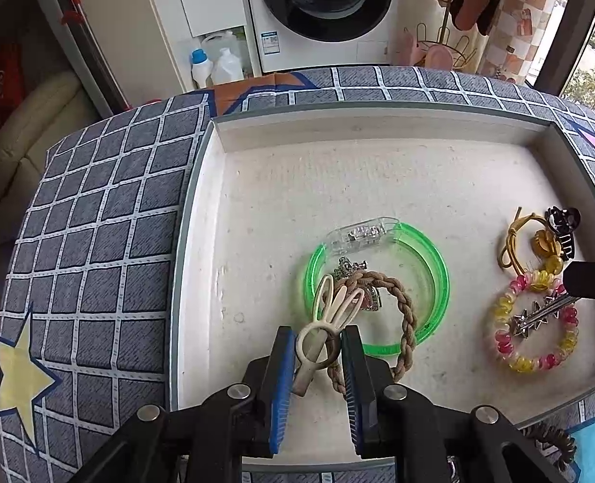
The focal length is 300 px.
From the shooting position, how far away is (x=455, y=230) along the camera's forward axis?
0.564ft

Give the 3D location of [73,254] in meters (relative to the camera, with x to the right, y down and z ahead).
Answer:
(-0.193, 0.007, 0.203)

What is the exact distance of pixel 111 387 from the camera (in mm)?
150

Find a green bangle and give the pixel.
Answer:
(435, 276)

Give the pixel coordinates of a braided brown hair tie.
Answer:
[406, 320]

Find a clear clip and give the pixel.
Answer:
(362, 233)

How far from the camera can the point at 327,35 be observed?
94.4 centimetres

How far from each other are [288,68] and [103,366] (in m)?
1.349

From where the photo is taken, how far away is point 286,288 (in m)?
0.167

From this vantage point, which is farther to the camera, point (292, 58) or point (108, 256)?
point (292, 58)

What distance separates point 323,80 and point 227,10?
1079 millimetres

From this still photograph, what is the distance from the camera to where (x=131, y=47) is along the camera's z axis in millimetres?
700

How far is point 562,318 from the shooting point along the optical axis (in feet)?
0.434

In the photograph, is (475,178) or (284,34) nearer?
(475,178)

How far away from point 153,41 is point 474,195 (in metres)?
1.020

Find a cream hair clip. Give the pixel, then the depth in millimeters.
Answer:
(335, 305), 134 millimeters

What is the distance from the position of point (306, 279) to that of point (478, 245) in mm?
112

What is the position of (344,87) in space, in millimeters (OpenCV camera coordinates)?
(42, -145, 253)

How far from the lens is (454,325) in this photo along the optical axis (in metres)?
0.144

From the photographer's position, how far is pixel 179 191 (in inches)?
8.49

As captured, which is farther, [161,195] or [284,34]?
[284,34]

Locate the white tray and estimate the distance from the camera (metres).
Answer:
(193, 238), 0.164 metres
